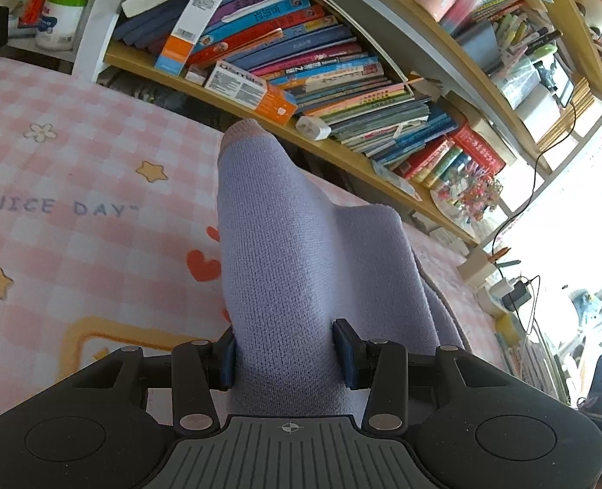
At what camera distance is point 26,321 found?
0.147 metres

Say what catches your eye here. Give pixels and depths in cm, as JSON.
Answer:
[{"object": "bookshelf", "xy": [333, 81], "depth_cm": 51.2}, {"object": "pink checked counter", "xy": [53, 177], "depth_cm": 22.4}]

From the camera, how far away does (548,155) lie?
596 mm

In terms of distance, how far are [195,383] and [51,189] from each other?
253 millimetres

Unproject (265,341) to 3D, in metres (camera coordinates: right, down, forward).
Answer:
(-0.013, 0.035, 0.112)

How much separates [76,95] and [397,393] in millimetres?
454

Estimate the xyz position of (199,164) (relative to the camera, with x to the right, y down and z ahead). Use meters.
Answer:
(-0.120, -0.096, 0.363)

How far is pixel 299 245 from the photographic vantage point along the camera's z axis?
0.432 ft

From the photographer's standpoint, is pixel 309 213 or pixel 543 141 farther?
pixel 543 141

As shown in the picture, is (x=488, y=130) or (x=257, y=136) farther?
(x=488, y=130)

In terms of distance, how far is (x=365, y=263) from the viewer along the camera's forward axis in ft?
0.584

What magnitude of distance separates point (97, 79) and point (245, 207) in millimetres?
440

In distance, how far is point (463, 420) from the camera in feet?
0.183

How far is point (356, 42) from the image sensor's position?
1.477 feet

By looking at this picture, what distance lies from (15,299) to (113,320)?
75 mm

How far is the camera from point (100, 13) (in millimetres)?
278

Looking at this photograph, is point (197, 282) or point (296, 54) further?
point (296, 54)

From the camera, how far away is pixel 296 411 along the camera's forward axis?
10.2cm
